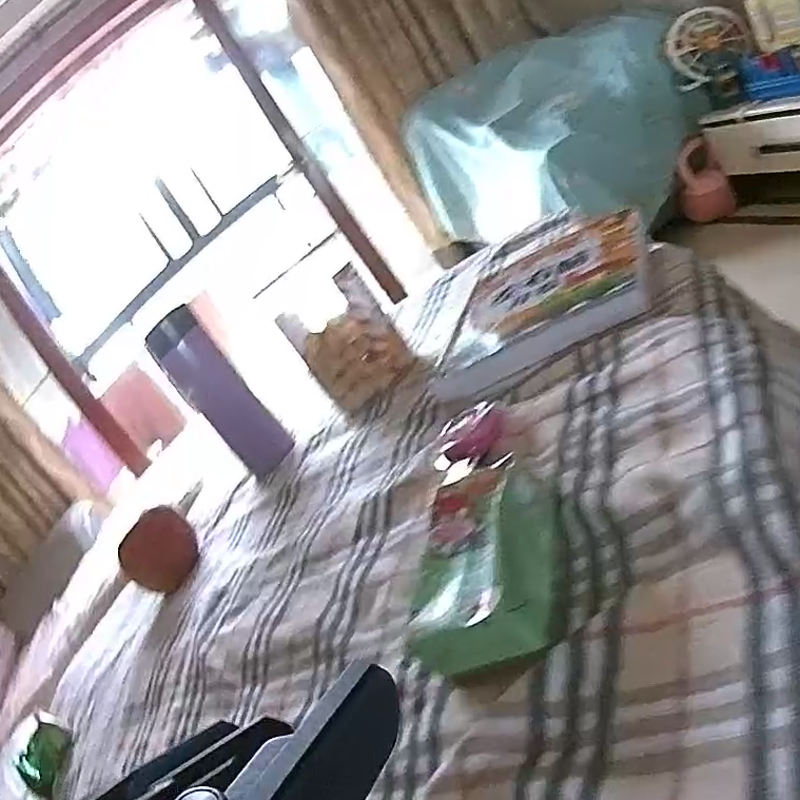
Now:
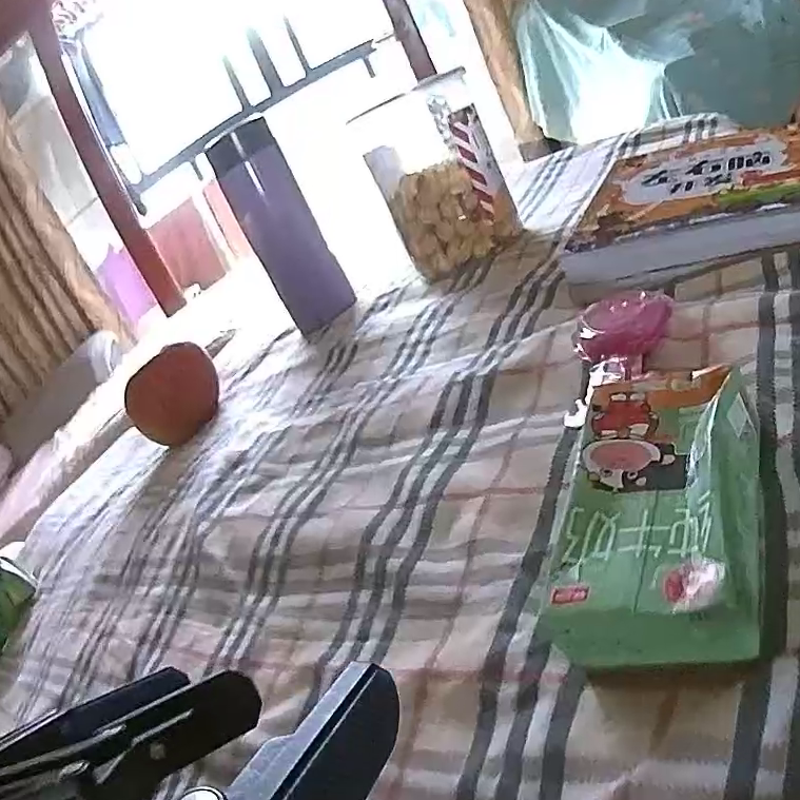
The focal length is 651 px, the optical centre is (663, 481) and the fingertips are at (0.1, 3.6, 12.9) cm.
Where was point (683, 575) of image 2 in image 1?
[480, 600]
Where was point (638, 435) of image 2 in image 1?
[462, 516]
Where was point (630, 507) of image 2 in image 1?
[456, 565]
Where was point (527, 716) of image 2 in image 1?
[419, 716]
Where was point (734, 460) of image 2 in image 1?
[524, 519]
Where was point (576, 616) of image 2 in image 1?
[424, 639]
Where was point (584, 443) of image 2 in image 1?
[431, 529]
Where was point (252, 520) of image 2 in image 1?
[239, 634]
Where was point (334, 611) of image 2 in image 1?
[303, 684]
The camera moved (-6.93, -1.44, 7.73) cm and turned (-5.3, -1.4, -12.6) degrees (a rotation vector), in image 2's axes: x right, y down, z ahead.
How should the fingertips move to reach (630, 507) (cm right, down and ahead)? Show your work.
Same point in image 1: (456, 565)
Lens distortion: too large to triangulate
Estimated depth: about 16.7 cm
Right of the camera = (x - centre x) * depth / focal length = (630 - 663) * 16.7 / 651 = -0.8 cm
Down from the camera = (y - centre y) * depth / focal length = (507 - 481) * 16.7 / 651 = 0.7 cm
From the fingertips = (right, down, depth) - fingertips = (-0.8, 0.7, 16.7) - (0.1, 3.6, 12.9) = (-0.9, -2.9, 3.8) cm
Is that point where the fingertips would close? no
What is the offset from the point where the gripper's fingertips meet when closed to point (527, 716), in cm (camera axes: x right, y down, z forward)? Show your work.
Same point in image 1: (419, 716)
Lens distortion: too large to triangulate
Estimated depth: about 16.4 cm
Right of the camera: about -3.6 cm
Down from the camera: about 6.3 cm
From the fingertips = (right, down, depth) - fingertips = (-3.6, 6.3, 16.4) - (0.1, 3.6, 12.9) = (-3.7, 2.7, 3.5) cm
Is that point where the fingertips would close? no
